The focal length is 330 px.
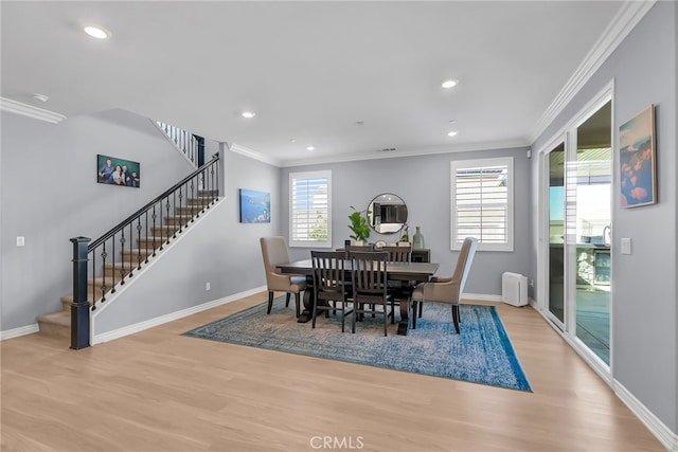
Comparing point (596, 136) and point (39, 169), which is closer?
point (596, 136)

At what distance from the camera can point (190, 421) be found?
2092 mm

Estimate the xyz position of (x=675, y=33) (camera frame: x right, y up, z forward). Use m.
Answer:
(1.80, 1.03, 1.75)

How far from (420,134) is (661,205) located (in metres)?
3.46

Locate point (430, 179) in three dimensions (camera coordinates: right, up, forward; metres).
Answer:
(1.65, 0.84, 5.89)

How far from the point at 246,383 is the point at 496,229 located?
4.59 m

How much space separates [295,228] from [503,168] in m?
4.06

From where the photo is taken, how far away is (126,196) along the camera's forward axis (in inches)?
196

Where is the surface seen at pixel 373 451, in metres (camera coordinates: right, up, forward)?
(0.19, -1.24, 1.80)

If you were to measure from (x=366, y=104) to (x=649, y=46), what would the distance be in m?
2.40

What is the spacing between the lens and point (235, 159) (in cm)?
573

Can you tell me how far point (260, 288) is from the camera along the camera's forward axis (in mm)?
6379

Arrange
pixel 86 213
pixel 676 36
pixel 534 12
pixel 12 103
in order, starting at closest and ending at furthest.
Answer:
pixel 676 36, pixel 534 12, pixel 12 103, pixel 86 213

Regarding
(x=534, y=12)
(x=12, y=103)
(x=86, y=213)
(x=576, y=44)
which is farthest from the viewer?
(x=86, y=213)

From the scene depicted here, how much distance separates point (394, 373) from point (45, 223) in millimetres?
4407

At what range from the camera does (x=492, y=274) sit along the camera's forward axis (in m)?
5.51

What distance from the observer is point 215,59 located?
2.74m

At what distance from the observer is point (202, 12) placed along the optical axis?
2.12 metres

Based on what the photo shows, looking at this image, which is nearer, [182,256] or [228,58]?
[228,58]

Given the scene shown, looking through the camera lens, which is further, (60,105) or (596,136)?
(60,105)

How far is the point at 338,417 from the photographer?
2131mm

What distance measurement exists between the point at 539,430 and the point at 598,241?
177cm

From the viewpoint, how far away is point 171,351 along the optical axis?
3.28m
